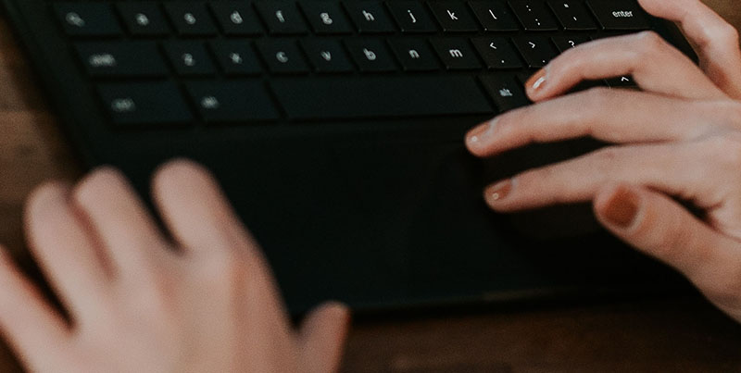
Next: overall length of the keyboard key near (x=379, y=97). 9.2 centimetres
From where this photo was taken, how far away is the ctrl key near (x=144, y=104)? 49.1 centimetres
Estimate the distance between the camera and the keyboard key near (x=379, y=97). 53.2 centimetres
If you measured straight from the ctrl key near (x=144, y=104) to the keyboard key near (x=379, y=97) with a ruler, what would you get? 10.4 centimetres
